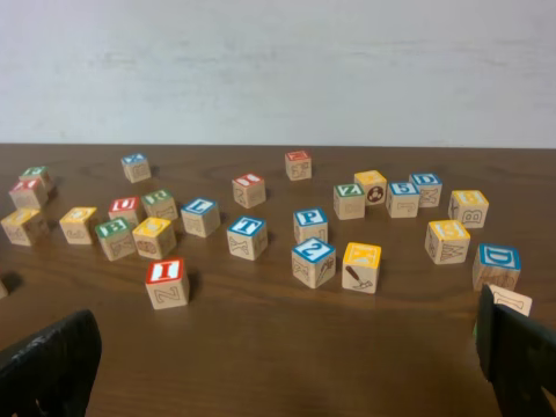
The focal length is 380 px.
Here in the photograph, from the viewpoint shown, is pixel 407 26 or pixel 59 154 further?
pixel 59 154

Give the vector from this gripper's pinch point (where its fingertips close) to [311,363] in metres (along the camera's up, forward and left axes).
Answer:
(-0.079, 0.181, -0.023)

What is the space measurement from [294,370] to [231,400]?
49mm

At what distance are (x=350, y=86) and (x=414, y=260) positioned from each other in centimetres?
31.3

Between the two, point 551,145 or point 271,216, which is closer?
point 271,216

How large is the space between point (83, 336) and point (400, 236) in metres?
0.357

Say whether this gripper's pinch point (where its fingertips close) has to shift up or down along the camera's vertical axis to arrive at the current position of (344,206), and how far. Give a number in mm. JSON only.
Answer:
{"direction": "up", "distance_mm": 36}

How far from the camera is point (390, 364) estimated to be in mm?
270

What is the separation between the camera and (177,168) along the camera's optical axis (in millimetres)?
579

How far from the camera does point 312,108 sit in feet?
1.953

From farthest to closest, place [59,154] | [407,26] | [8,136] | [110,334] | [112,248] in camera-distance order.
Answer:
1. [8,136]
2. [59,154]
3. [407,26]
4. [112,248]
5. [110,334]

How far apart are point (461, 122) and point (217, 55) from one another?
39.0 centimetres

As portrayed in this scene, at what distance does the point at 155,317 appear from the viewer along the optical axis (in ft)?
1.064

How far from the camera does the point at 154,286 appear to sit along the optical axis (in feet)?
1.041

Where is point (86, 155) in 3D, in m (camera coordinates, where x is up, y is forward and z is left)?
(0.090, 0.648, 0.328)

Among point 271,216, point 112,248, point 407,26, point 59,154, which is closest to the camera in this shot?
point 112,248

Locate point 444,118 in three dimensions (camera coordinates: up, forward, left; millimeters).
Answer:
(139, 574, -258)

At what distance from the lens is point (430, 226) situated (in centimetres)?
35.9

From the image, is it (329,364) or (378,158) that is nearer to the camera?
(329,364)

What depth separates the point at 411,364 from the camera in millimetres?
269

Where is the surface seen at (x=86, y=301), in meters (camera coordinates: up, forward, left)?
(-0.085, 0.345, 0.175)

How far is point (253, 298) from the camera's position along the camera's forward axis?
1.103ft

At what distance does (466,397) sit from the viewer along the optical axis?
245 mm

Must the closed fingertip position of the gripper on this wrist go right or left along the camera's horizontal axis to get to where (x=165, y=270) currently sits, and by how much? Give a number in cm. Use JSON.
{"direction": "left", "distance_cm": 9.9}

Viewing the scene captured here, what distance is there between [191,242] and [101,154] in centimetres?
34.1

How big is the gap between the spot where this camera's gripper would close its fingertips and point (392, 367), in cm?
20.7
